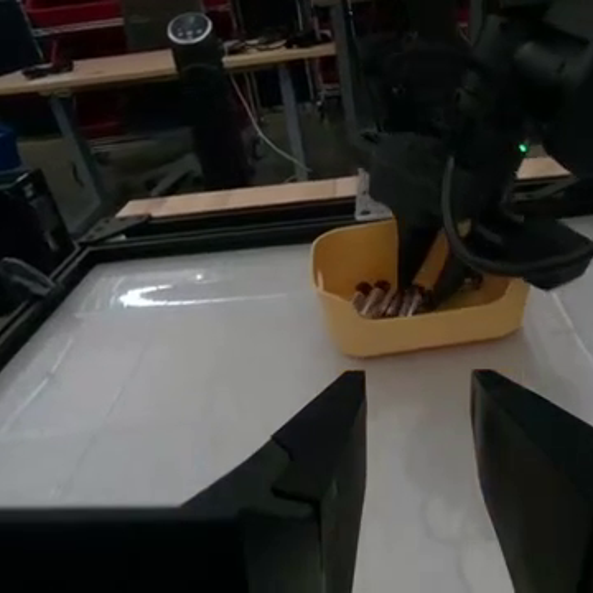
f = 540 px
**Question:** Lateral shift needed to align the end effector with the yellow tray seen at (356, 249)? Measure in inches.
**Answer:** Left by 0.8 inches.

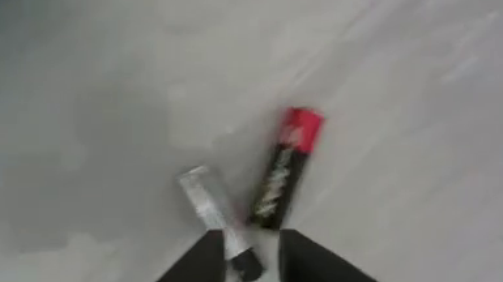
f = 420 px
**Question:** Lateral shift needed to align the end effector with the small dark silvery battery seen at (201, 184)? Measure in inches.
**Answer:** Left by 0.5 inches.

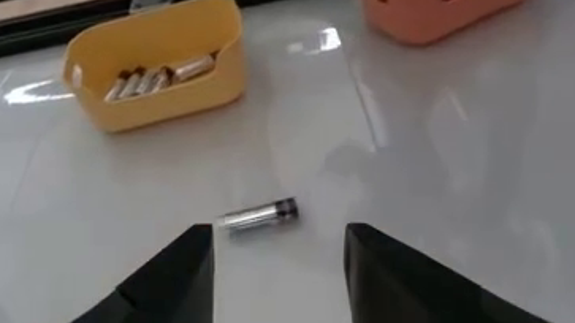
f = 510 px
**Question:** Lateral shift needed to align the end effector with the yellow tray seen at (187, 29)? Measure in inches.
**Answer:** Left by 1.9 inches.

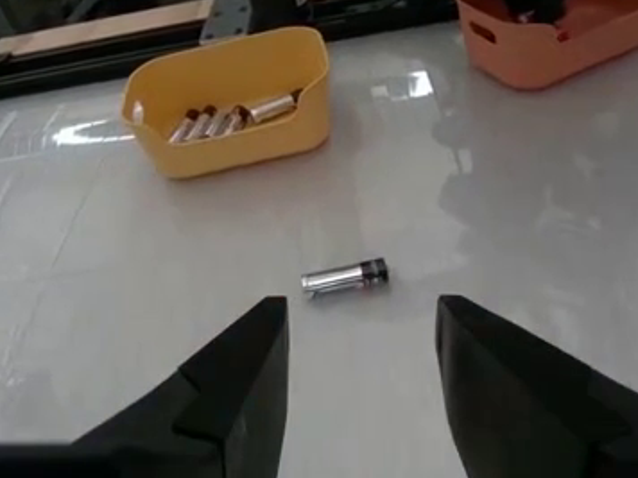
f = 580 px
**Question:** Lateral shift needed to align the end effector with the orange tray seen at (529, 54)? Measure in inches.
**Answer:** Right by 5.9 inches.

